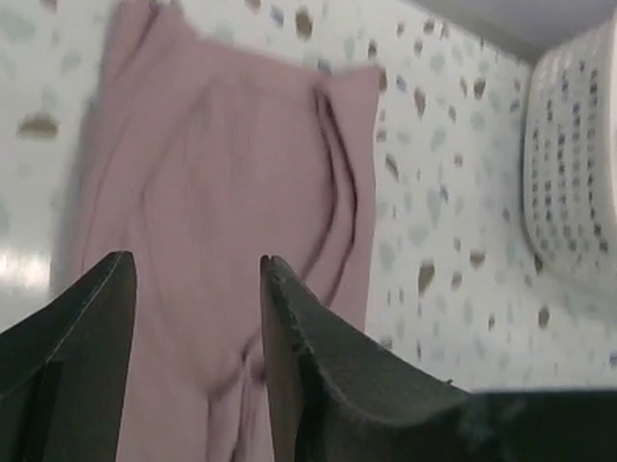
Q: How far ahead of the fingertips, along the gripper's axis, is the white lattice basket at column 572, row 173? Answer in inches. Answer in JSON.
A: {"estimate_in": 8.1}
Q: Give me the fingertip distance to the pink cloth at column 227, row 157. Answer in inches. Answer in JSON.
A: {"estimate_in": 7.7}
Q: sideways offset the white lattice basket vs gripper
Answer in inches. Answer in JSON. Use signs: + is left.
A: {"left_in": -10.1}
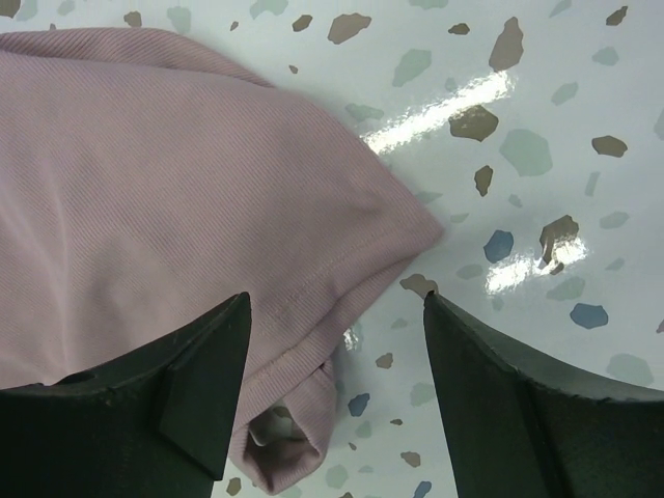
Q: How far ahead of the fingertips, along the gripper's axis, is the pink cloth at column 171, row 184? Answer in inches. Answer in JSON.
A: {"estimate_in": 2.2}
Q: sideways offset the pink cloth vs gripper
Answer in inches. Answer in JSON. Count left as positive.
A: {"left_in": 2.8}
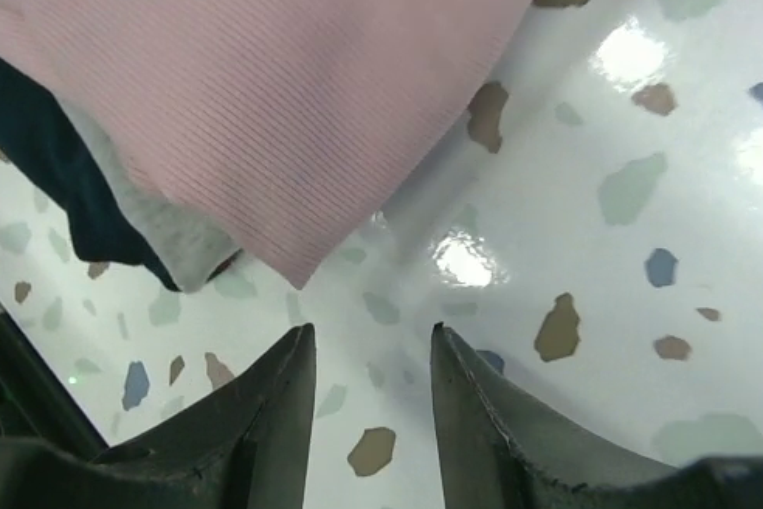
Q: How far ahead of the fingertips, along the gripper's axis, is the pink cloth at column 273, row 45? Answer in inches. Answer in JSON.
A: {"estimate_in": 1.4}
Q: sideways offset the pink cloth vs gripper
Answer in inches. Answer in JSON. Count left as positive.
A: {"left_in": 0.8}
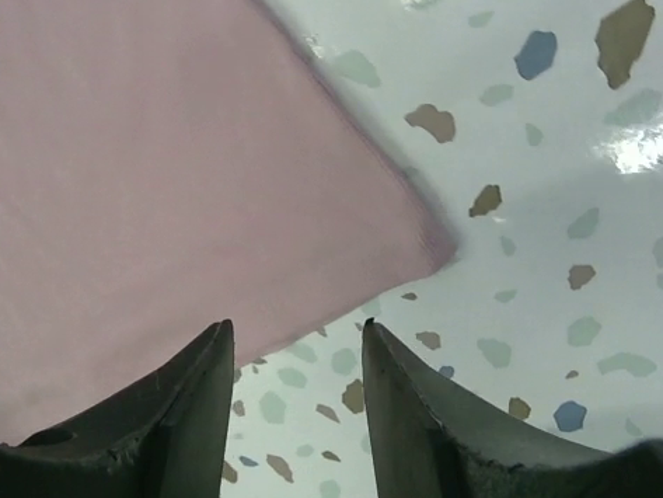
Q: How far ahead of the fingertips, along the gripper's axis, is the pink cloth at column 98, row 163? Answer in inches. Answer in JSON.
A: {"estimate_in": 5.4}
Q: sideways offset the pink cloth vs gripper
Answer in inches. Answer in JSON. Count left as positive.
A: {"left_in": 4.0}
